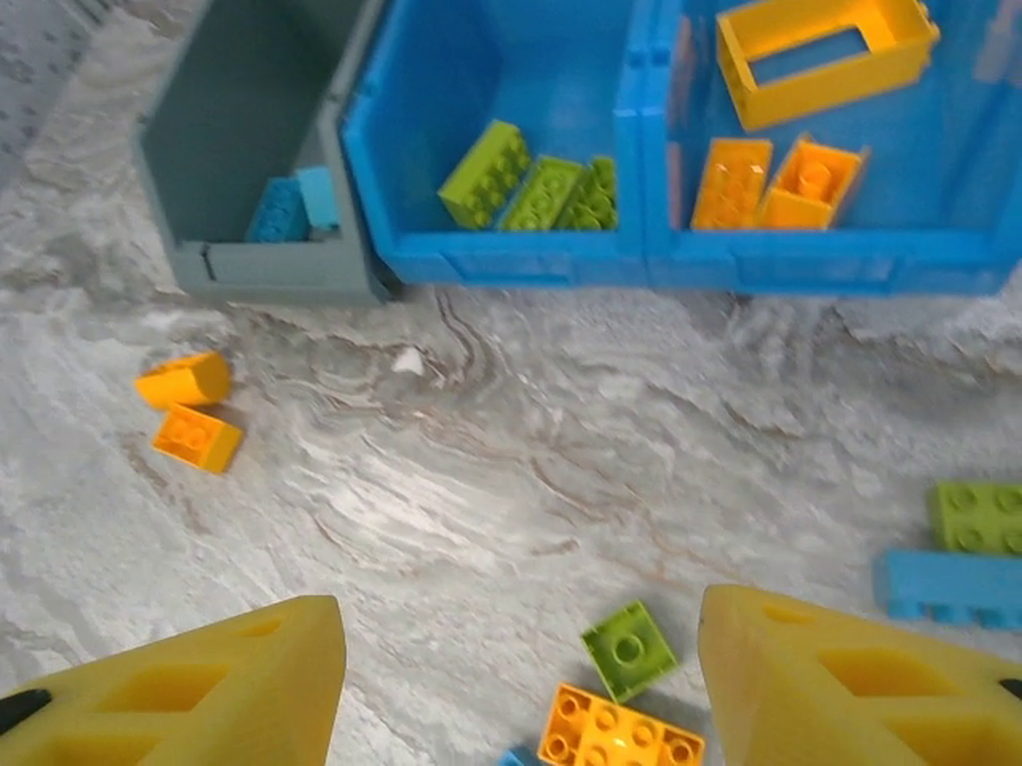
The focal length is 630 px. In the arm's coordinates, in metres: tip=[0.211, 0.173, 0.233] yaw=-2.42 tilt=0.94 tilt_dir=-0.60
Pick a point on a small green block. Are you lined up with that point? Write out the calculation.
Small green block: pixel (629, 650)
Where the gripper would land, going straight down: (672, 663)
Gap right in the picture ≈ -0.017 m
Gap up in the picture ≈ 0.006 m
Picture right, in the arm's axes = (cos(yaw), sin(yaw)) = (cos(-2.42), sin(-2.42)) = (-0.751, -0.661)
Picture up, in the arm's axes = (-sin(yaw), cos(yaw)) = (0.661, -0.751)
Move = gap right × picture right + gap up × picture up = -0.017 × (-0.751, -0.661) + 0.006 × (0.661, -0.751) = (0.017, 0.007) m
Goal = tip + move = (0.211, 0.173) + (0.017, 0.007) = (0.228, 0.180) m
Length of the move = √(0.017² + 0.007²) = 0.018 m
Lined up (within 0.02 m)? 0.018 < 0.02, so yes
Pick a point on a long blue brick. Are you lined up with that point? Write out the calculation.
Long blue brick: pixel (952, 589)
Where the gripper would land, going straight down: (672, 663)
Gap right in the picture ≈ 0.107 m
Gap up in the picture ≈ 0.022 m
Picture right, in the arm's axes = (cos(yaw), sin(yaw)) = (cos(-2.42), sin(-2.42)) = (-0.751, -0.661)
Picture up, in the arm's axes = (-sin(yaw), cos(yaw)) = (0.661, -0.751)
Move = gap right × picture right + gap up × picture up = 0.107 × (-0.751, -0.661) + 0.022 × (0.661, -0.751) = (-0.066, -0.087) m
Goal = tip + move = (0.211, 0.173) + (-0.066, -0.087) = (0.145, 0.086) m
Length of the move = √((-0.066)² + (-0.087)²) = 0.109 m
Lined up (within 0.02 m)? 0.109 ≥ 0.02, so no
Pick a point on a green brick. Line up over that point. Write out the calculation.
Green brick: pixel (974, 517)
Where the gripper would land, going straight down: (672, 663)
Gap right in the picture ≈ 0.126 m
Gap up in the picture ≈ 0.051 m
Picture right, in the arm's axes = (cos(yaw), sin(yaw)) = (cos(-2.42), sin(-2.42)) = (-0.751, -0.661)
Picture up, in the arm's axes = (-sin(yaw), cos(yaw)) = (0.661, -0.751)
Move = gap right × picture right + gap up × picture up = 0.126 × (-0.751, -0.661) + 0.051 × (0.661, -0.751) = (-0.061, -0.122) m
Goal = tip + move = (0.211, 0.173) + (-0.061, -0.122) = (0.150, 0.051) m
Length of the move = √((-0.061)² + (-0.122)²) = 0.136 m
Lined up already (within 0.02 m)? 0.136 ≥ 0.02, so no
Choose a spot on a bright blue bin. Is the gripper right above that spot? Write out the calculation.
Bright blue bin: pixel (554, 67)
Where the gripper would land, going straight down: (672, 663)
Gap right in the picture ≈ -0.032 m
Gap up in the picture ≈ 0.389 m
Picture right, in the arm's axes = (cos(yaw), sin(yaw)) = (cos(-2.42), sin(-2.42)) = (-0.751, -0.661)
Picture up, in the arm's axes = (-sin(yaw), cos(yaw)) = (0.661, -0.751)
Move = gap right × picture right + gap up × picture up = -0.032 × (-0.751, -0.661) + 0.389 × (0.661, -0.751) = (0.281, -0.271) m
Goal = tip + move = (0.211, 0.173) + (0.281, -0.271) = (0.492, -0.098) m
Length of the move = √(0.281² + (-0.271)²) = 0.390 m
Lined up (within 0.02 m)? 0.390 ≥ 0.02, so no
